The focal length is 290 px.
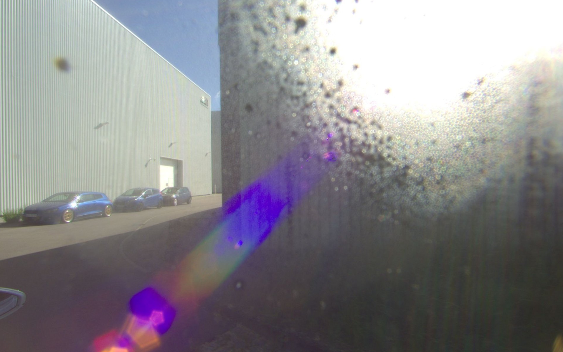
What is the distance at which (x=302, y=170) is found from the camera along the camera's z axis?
5165 millimetres

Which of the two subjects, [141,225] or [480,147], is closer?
[480,147]

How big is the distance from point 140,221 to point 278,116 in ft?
36.7

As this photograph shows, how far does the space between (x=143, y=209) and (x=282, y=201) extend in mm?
17679

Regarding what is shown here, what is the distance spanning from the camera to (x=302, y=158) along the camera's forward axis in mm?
5183

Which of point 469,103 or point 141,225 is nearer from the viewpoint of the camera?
point 469,103

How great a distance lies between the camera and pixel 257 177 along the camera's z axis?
17.4 feet

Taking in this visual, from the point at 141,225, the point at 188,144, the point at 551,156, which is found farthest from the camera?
the point at 188,144

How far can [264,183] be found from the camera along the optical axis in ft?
17.3

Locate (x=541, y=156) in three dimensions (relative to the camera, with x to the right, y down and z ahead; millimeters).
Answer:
(4229, -307, 4710)

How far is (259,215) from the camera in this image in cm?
526

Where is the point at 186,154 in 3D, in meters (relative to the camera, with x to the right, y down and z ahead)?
(-11.67, -2.48, 35.70)

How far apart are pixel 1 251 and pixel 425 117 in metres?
9.79

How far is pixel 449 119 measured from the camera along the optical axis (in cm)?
491

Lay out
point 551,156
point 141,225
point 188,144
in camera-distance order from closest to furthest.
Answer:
point 551,156
point 141,225
point 188,144

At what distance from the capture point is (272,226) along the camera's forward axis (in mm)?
5200

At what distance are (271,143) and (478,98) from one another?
3.55m

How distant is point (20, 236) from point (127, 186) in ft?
53.0

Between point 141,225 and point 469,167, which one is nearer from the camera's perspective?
point 469,167

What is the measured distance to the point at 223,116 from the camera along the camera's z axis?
5.37m

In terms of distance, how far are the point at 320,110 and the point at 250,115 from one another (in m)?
1.26

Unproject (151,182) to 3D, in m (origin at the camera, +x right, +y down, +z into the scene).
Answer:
(-12.61, 0.63, 28.06)

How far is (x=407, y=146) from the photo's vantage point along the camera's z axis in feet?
16.4
